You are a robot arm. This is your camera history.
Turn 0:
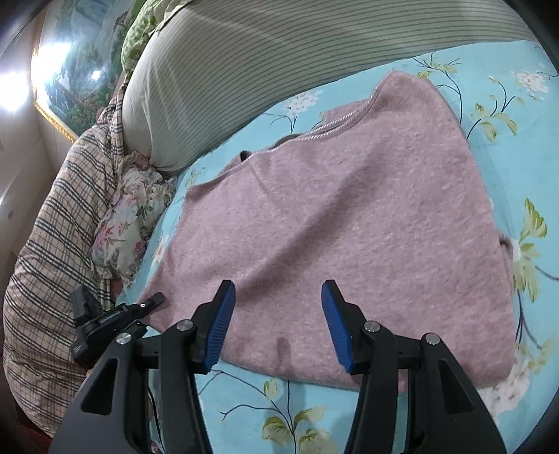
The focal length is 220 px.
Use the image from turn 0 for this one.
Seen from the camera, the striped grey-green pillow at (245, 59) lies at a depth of 0.312 m.
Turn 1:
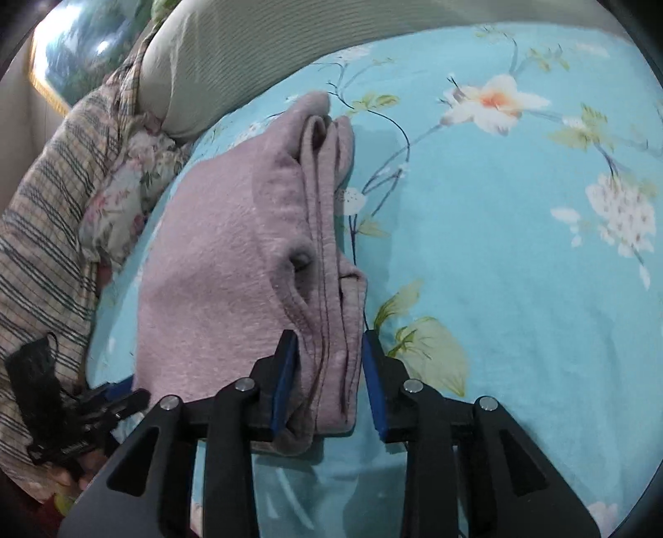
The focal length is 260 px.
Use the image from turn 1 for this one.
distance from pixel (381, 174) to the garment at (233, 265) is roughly 0.126 m
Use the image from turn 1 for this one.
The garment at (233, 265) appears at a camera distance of 0.143 m.
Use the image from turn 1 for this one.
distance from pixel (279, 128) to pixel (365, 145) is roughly 0.090 m
